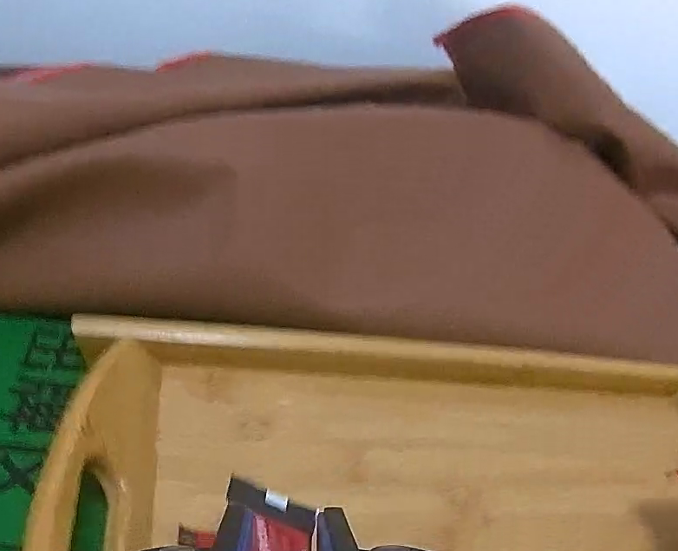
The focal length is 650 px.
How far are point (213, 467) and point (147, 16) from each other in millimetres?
663

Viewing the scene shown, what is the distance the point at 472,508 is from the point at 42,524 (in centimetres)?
17.0

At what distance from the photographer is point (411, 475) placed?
26.2 cm

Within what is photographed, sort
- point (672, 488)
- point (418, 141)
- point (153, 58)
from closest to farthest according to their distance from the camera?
point (672, 488) < point (418, 141) < point (153, 58)

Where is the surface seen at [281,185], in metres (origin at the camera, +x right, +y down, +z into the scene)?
(-0.029, -0.047, 0.333)

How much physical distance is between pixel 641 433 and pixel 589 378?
43mm

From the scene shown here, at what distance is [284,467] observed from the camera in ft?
0.83

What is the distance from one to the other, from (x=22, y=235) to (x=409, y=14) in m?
0.62

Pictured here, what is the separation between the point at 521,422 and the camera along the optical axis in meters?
0.31

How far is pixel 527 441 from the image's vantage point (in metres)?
0.29

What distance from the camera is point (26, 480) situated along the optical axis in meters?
0.23

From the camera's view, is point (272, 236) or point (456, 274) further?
point (456, 274)

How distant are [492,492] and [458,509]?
2.1 centimetres

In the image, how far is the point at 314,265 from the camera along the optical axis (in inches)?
12.81

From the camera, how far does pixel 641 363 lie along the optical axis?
1.138 ft

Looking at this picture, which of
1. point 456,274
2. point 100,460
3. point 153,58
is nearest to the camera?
point 100,460

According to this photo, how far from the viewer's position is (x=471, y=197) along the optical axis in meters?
0.39

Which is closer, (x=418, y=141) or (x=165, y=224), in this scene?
(x=165, y=224)

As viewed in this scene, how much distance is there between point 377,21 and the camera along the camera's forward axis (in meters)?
0.78

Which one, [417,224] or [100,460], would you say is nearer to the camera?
[100,460]

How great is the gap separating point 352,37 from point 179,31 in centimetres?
21.4

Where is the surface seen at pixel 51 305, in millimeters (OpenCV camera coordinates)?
(-143, 12, 301)

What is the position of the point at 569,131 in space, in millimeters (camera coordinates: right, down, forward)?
(200, -129, 530)
